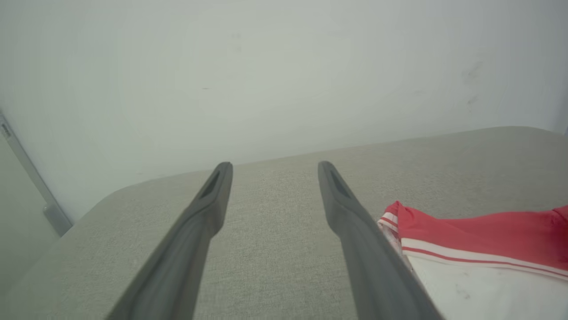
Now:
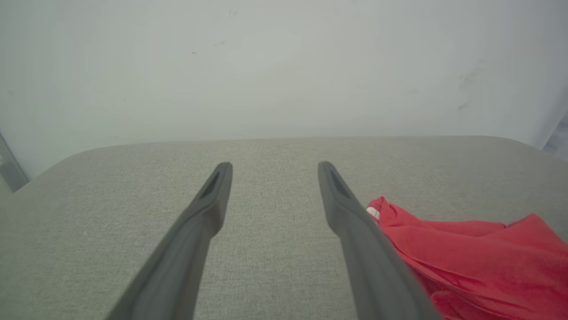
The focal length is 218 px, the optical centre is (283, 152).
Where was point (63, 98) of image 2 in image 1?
[96, 143]
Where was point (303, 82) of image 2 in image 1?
[310, 100]
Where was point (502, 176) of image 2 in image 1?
[516, 166]
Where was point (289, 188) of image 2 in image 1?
[309, 202]
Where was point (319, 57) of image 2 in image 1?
[322, 75]
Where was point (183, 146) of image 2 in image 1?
[207, 174]
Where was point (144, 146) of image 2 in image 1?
[173, 178]
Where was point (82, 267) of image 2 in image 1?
hidden
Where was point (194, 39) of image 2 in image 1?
[206, 77]
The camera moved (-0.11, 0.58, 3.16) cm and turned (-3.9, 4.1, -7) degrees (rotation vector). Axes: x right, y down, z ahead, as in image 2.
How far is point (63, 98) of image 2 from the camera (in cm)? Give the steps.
Same point in image 1: (96, 143)
Lens distortion: too large to triangulate
Depth ≈ 57.2 cm
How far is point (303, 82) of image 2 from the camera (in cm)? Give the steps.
Same point in image 1: (310, 100)
Lens distortion: small
Without the rotation = (310, 100) rotated by (3.9, -4.1, 7) degrees = (302, 87)
Shift in y = 87 − 82 = 5 px, too small to triangulate
Depth ≈ 62.5 cm
